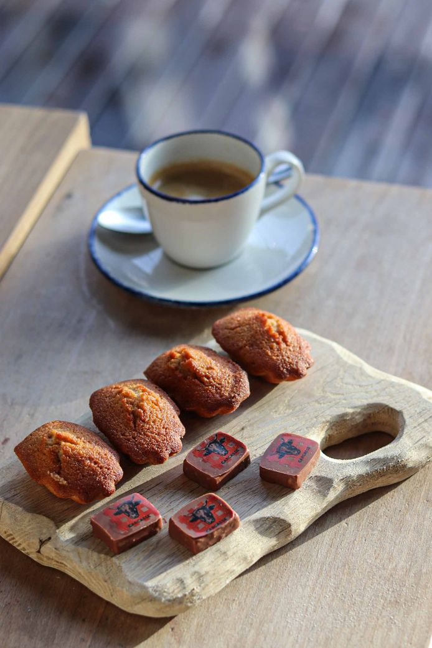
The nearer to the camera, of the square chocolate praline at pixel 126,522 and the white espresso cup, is the square chocolate praline.
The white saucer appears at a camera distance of 65 centimeters.
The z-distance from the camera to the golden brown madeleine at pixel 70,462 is 52 centimeters.
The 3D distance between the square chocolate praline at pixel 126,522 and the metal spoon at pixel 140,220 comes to 24 centimeters.
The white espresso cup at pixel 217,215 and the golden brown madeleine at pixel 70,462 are 18 centimeters apart.
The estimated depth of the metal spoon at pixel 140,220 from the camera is 69 centimeters.
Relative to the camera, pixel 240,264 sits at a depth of 67 centimeters.
